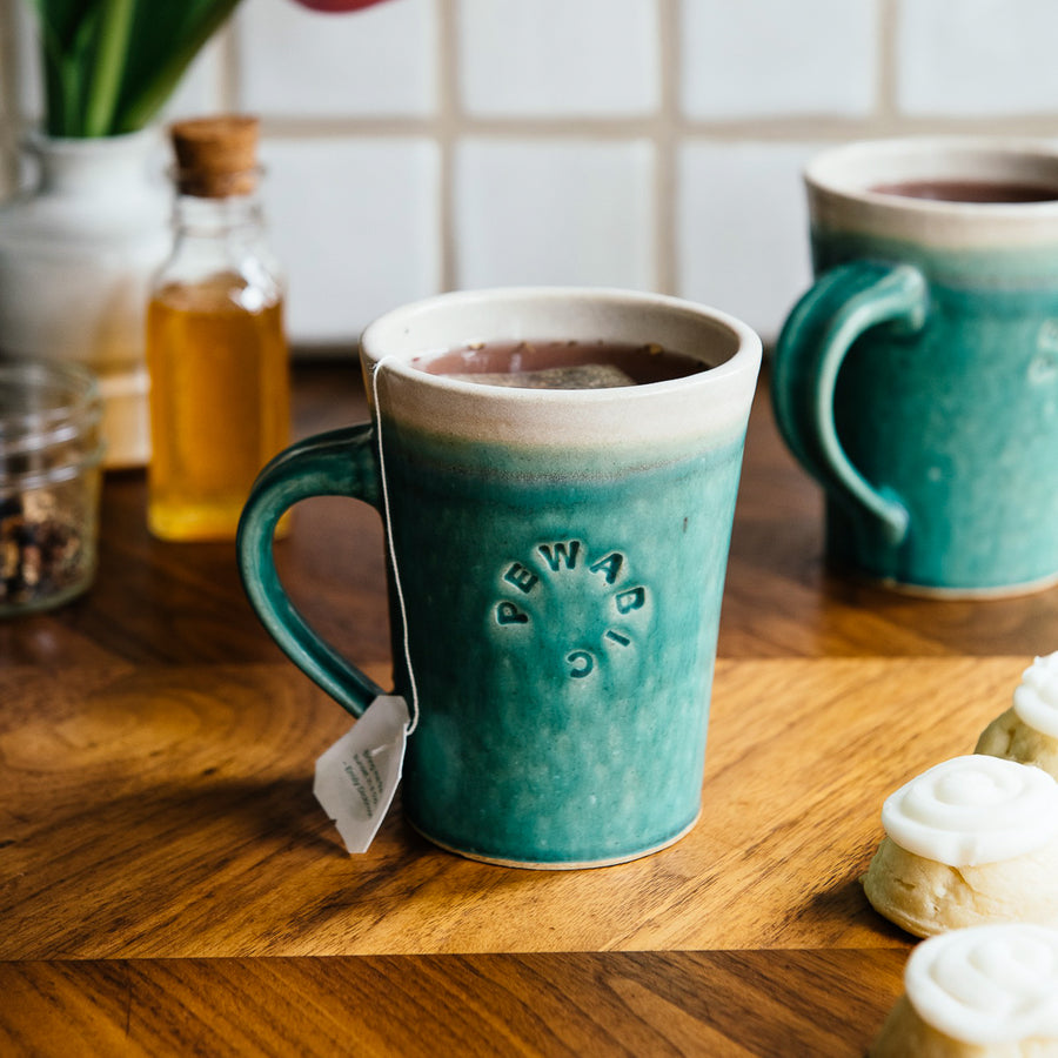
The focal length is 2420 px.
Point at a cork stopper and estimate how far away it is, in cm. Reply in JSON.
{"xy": [215, 155], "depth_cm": 66.9}
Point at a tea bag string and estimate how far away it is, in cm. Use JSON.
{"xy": [393, 550], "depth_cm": 50.8}
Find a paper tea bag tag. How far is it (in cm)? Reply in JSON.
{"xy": [363, 771], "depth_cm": 52.8}
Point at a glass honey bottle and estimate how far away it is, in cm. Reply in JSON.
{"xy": [214, 337], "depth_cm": 68.6}
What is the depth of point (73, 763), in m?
0.568
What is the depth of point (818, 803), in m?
0.546
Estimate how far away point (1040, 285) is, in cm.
61.7
